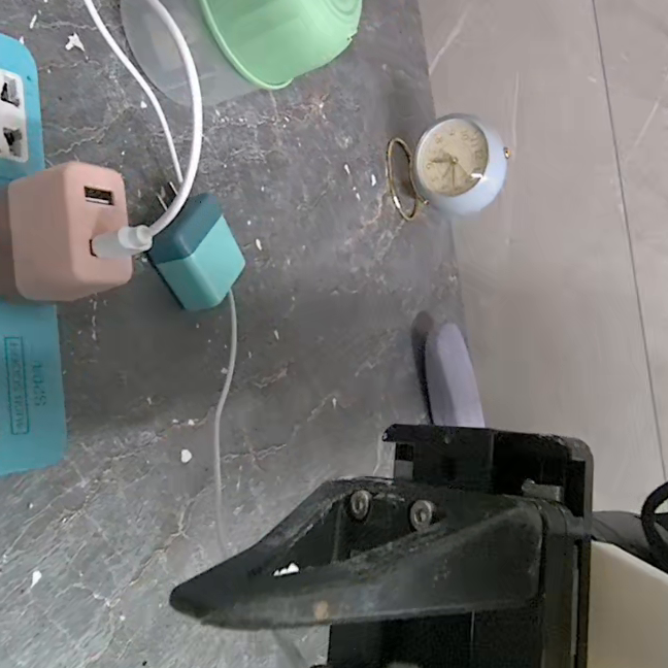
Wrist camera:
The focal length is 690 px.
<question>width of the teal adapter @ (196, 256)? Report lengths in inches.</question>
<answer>1.7 inches</answer>
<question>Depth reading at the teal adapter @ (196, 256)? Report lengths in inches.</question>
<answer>14.0 inches</answer>
